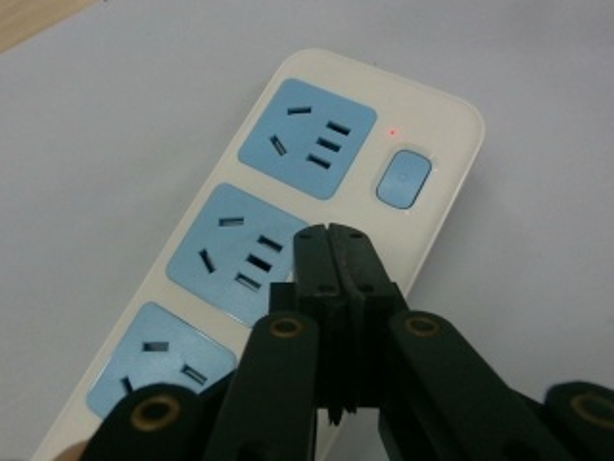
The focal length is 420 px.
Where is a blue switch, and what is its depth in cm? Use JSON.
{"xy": [400, 187], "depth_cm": 12.1}
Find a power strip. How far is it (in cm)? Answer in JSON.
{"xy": [352, 152], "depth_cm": 12.6}
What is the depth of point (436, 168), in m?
0.12
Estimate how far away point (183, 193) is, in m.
0.17
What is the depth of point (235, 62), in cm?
18.2
